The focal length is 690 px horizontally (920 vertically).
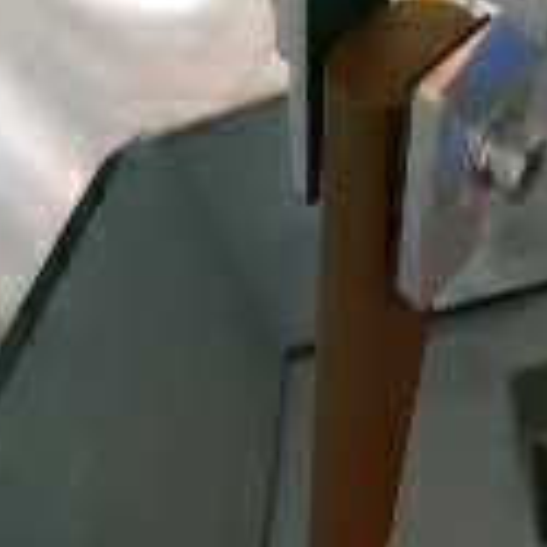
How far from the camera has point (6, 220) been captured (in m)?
0.945

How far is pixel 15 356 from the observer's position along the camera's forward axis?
510mm

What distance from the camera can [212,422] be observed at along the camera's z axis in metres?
0.573

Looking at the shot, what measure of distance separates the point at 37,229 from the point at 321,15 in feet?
2.870

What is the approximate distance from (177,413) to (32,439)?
0.121 meters

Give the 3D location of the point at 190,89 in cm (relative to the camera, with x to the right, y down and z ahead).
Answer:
(-9.5, -16.0, 83.3)

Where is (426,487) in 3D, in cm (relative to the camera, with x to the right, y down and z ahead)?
(12.0, 12.6, 52.1)

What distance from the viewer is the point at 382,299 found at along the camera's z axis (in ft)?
0.461

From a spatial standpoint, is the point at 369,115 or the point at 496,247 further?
the point at 496,247

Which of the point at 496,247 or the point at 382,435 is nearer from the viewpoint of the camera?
the point at 382,435

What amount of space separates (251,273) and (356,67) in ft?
1.929

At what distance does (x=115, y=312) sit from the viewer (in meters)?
0.581

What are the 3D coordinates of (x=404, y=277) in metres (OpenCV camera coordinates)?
(0.024, 0.001, 0.123)

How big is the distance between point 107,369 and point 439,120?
47.0 cm

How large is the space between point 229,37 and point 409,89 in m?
0.712

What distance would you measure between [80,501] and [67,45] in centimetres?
50.0

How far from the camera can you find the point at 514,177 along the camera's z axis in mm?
103

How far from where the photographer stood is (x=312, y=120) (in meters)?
0.136

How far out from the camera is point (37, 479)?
0.456m

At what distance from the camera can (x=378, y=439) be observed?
171 millimetres

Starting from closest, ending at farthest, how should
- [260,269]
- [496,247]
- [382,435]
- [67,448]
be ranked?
[382,435] < [67,448] < [496,247] < [260,269]

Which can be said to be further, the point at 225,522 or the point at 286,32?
the point at 225,522

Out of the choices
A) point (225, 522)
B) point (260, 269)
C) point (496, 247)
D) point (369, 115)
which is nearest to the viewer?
point (369, 115)
